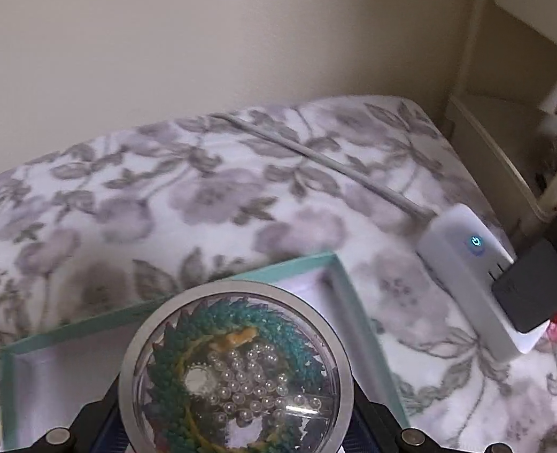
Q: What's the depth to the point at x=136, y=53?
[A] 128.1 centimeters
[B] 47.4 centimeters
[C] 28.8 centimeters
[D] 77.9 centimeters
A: [C]
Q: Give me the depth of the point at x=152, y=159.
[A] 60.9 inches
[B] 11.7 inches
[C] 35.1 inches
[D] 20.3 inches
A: [B]
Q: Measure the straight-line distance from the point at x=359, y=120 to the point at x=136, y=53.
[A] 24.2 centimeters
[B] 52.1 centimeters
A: [A]
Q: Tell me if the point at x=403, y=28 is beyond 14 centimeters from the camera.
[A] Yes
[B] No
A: [A]
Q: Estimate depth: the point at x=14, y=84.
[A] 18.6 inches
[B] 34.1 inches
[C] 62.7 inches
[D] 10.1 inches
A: [D]
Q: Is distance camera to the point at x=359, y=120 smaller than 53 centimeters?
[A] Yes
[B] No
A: [A]
